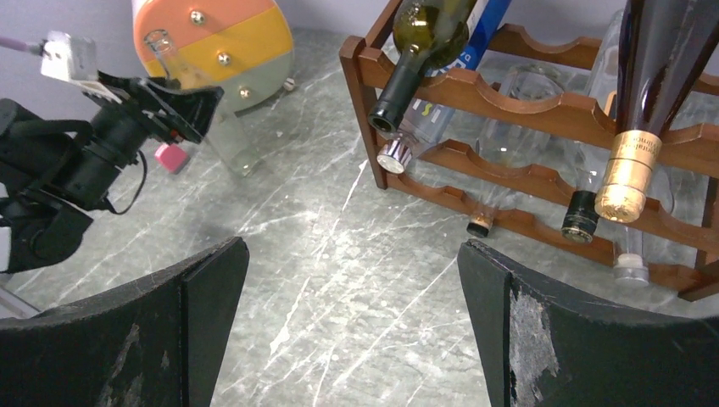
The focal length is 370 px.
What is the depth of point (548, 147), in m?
0.562
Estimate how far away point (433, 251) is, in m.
0.523
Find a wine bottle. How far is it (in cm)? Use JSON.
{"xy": [670, 27], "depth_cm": 27.5}
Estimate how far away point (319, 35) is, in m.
0.781
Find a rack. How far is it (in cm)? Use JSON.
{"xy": [567, 116], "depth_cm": 30.0}
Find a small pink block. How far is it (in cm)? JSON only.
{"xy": [170, 156], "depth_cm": 64.8}
